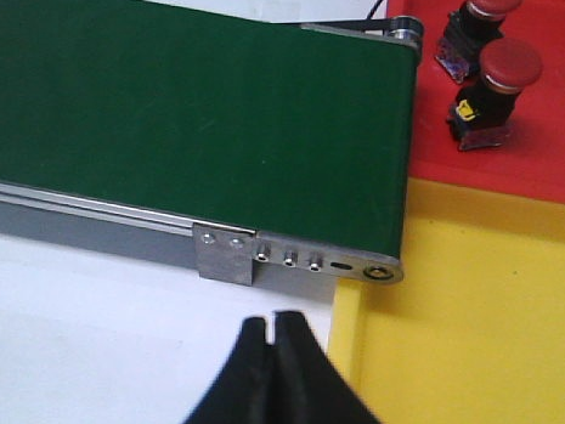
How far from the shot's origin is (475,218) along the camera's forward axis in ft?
1.307

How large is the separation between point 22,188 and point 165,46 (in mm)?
123

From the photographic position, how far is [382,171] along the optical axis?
0.338 m

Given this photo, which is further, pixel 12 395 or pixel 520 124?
pixel 520 124

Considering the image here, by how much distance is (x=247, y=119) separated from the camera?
0.349m

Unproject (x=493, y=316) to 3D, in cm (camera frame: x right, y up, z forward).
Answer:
(12.9, -6.4, 37.4)

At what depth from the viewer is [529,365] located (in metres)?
0.361

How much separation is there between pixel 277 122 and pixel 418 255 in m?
0.128

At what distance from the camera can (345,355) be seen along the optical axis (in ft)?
1.078

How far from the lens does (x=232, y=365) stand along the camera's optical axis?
92 mm

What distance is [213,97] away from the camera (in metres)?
0.354

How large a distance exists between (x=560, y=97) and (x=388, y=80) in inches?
6.87

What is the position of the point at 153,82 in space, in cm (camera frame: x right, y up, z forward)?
(-7.7, 7.8, 35.6)

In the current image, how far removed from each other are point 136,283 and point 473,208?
0.220 m

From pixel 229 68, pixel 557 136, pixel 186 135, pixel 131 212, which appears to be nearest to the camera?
pixel 131 212

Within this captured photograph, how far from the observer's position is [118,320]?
35.9cm

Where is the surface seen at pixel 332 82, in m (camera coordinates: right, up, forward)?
(0.030, 0.080, 0.366)

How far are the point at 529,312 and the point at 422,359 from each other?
0.249 feet

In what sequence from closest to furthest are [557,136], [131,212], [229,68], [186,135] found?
[131,212], [186,135], [229,68], [557,136]

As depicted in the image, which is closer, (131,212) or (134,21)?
(131,212)

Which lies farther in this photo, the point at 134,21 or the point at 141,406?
the point at 134,21

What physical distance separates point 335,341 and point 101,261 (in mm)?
156

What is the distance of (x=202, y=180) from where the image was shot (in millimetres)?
327
